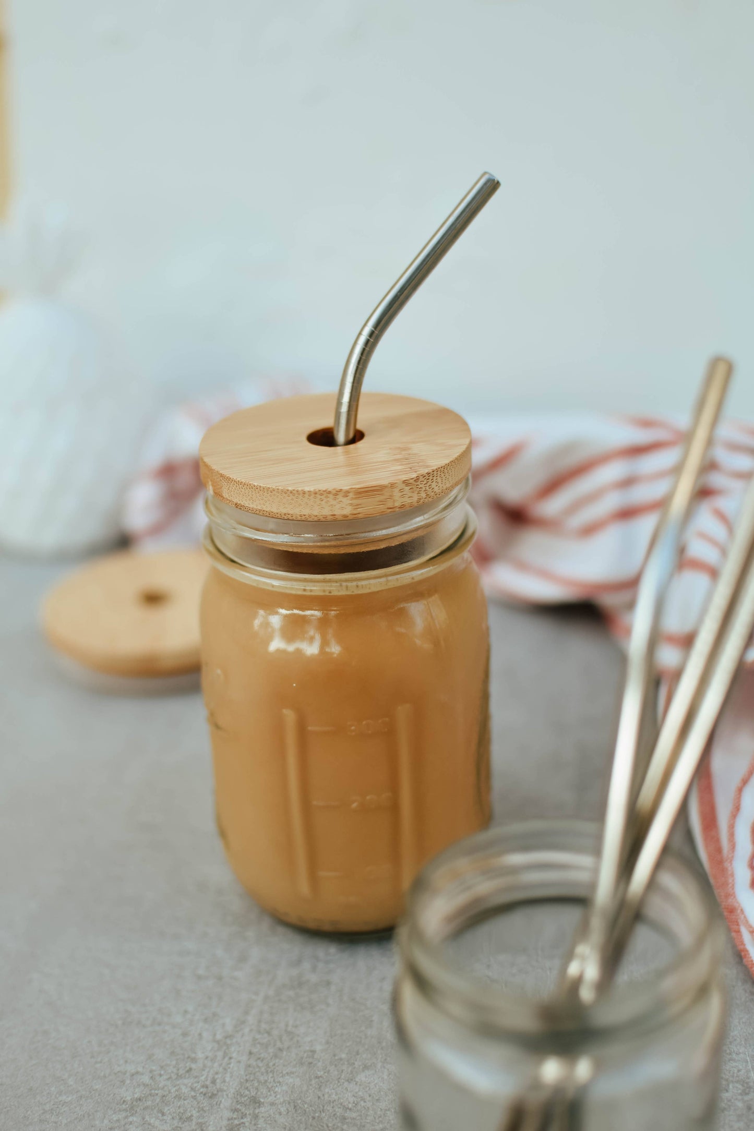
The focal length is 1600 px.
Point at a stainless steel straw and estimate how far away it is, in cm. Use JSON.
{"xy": [642, 683], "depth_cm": 32.7}
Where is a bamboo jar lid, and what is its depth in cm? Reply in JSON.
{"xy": [333, 474], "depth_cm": 43.0}
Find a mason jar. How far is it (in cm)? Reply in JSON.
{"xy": [342, 665], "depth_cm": 45.1}
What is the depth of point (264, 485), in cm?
42.5
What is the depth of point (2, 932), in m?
0.515
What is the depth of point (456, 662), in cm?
46.6
